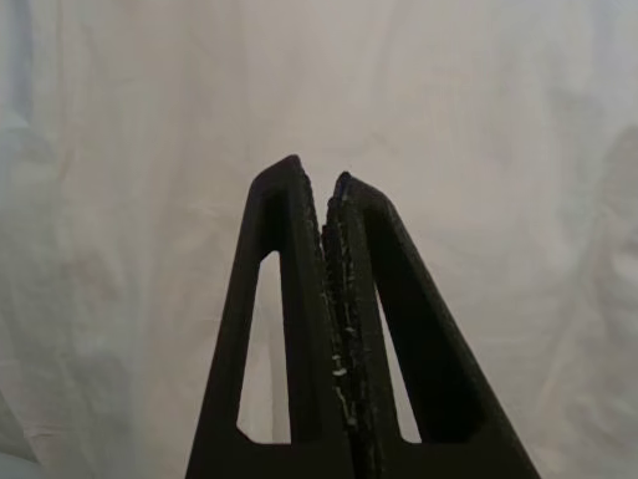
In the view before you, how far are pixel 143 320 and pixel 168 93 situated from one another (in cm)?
6.7

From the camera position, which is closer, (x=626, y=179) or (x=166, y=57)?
(x=166, y=57)

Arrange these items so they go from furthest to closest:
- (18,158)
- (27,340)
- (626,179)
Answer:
(626,179) → (27,340) → (18,158)

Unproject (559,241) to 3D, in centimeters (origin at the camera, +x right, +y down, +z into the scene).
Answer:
(9.1, 0.1, 31.3)

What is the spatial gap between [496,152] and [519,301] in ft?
0.193

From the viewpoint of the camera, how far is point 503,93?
32.9 centimetres

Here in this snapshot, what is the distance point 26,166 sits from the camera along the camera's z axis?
0.717 feet

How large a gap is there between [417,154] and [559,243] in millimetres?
64

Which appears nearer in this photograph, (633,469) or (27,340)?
(27,340)

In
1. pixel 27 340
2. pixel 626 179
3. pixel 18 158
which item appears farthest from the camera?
pixel 626 179

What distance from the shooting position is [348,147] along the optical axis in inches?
12.70

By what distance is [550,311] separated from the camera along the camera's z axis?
314 mm

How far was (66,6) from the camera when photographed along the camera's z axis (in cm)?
21.7

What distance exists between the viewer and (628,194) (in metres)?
0.315

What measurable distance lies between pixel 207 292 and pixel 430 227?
0.101 meters

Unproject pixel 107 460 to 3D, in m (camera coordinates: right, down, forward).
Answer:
(-0.070, 0.073, 0.260)

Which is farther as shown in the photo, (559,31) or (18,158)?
(559,31)

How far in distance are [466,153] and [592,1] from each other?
0.091 meters

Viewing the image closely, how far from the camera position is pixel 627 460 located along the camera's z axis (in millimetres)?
327

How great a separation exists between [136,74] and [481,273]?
15.3 cm

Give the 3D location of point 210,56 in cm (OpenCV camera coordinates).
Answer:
(-3.5, -5.7, 25.0)

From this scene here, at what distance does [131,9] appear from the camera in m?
0.226

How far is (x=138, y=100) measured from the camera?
0.227 m
